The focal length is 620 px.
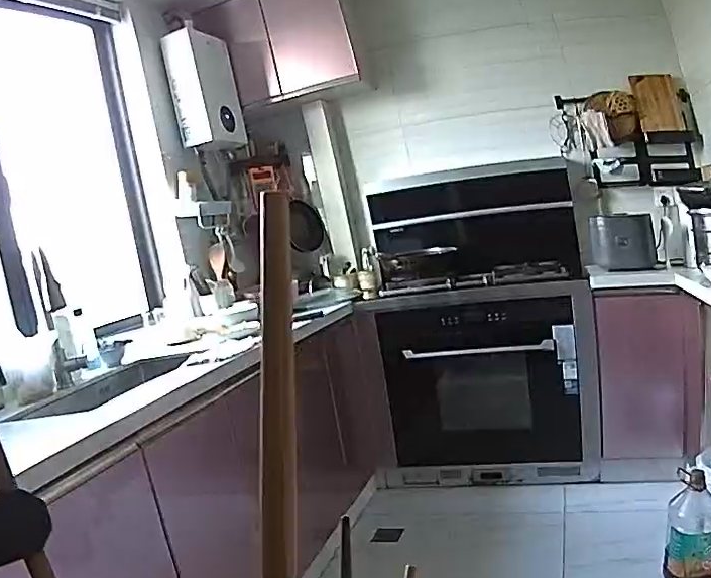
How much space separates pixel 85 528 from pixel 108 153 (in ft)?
5.615

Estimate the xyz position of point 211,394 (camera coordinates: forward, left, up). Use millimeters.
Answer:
(1350, 323, -234)

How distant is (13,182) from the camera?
1731mm

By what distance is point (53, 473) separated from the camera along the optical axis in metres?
0.853

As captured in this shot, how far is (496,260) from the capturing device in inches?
100.15

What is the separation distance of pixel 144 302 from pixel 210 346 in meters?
0.755

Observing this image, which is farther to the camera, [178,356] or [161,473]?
[178,356]

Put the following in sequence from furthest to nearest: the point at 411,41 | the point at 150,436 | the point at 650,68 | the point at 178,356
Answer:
the point at 411,41, the point at 650,68, the point at 178,356, the point at 150,436

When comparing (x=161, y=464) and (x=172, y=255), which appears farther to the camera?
(x=172, y=255)

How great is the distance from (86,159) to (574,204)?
189.9 centimetres

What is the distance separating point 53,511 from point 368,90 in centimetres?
236.0

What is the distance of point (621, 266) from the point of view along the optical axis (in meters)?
2.121

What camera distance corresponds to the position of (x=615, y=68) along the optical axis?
8.015 ft

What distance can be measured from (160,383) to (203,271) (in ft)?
3.633

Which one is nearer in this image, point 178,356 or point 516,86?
point 178,356

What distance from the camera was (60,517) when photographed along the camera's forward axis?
83.6cm

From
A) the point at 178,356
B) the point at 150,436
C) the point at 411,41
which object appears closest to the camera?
the point at 150,436

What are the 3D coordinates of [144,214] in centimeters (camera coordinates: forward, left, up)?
(231.8, 79.8, 31.8)

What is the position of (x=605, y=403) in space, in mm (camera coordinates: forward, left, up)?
(2114, -919, -367)

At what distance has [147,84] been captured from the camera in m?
2.292

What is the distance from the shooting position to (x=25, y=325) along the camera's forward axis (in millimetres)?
1646

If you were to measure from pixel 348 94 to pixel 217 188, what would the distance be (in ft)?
2.463

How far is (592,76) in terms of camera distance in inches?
97.52
